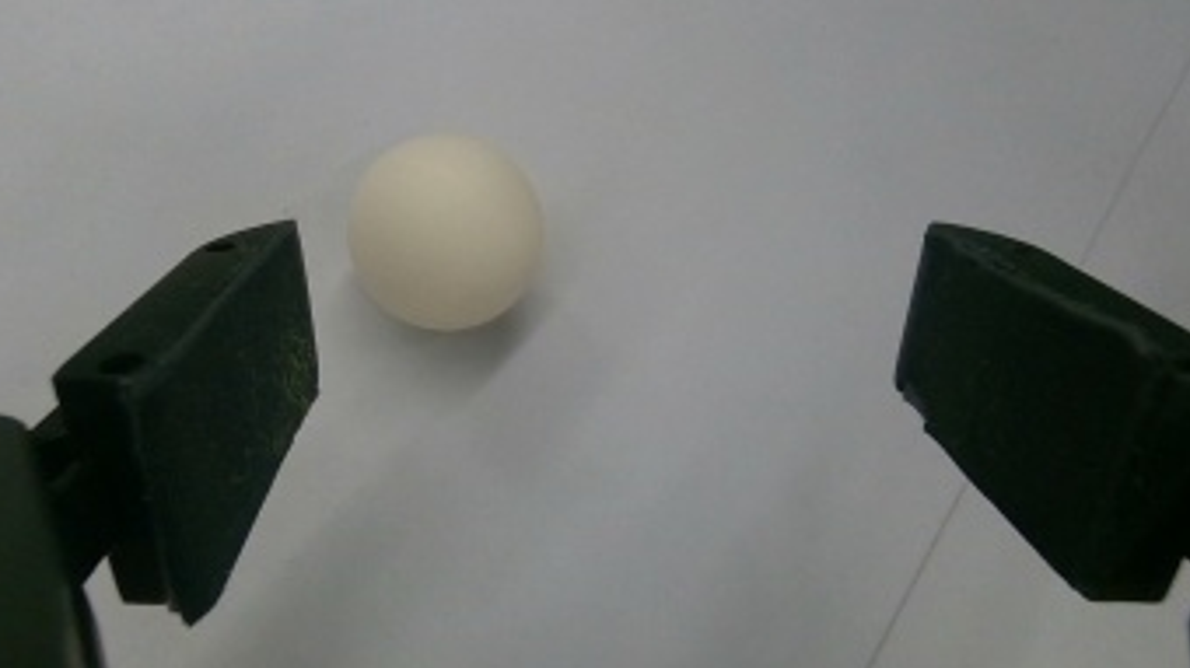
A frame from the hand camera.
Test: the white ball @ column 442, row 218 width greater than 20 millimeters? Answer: Yes
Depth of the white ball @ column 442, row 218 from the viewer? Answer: Approximately 14.1 centimeters
